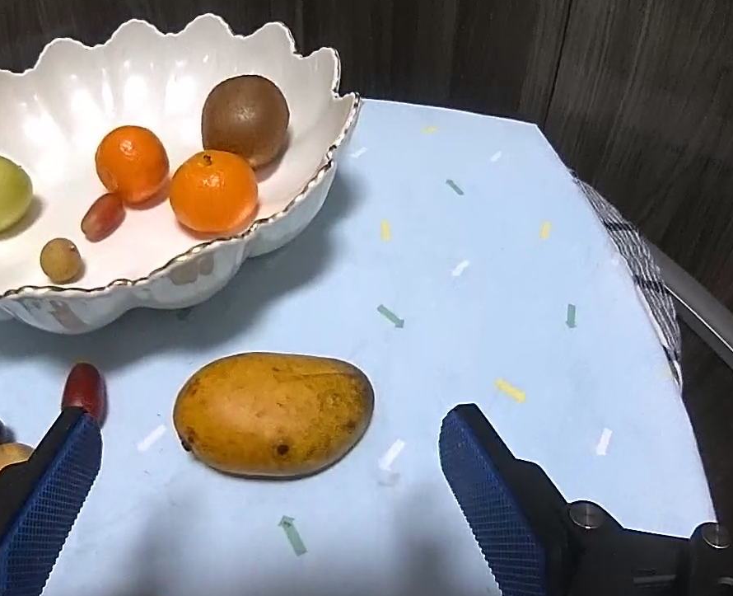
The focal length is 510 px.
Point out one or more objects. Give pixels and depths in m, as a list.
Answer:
- yellow mango (275, 414): 0.169 m

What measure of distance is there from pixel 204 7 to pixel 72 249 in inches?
17.40

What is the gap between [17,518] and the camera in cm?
6.4

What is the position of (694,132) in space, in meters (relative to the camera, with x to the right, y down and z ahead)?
(0.244, -0.111, 0.296)

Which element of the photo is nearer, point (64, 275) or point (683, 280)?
point (64, 275)

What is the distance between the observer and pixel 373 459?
193 mm

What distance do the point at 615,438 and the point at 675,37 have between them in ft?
0.883

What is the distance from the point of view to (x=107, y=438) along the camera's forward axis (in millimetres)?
185

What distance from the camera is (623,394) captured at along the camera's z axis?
21.6cm

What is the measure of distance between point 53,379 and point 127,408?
42 mm

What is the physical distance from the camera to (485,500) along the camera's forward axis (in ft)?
0.310

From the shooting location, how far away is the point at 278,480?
18.3cm

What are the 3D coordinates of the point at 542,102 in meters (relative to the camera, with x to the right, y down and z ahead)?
(0.158, -0.163, 0.398)

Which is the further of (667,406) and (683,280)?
(683,280)

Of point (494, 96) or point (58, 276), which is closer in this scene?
point (58, 276)

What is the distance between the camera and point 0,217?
230 mm

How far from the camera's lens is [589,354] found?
0.231m

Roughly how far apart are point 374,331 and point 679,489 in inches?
6.43
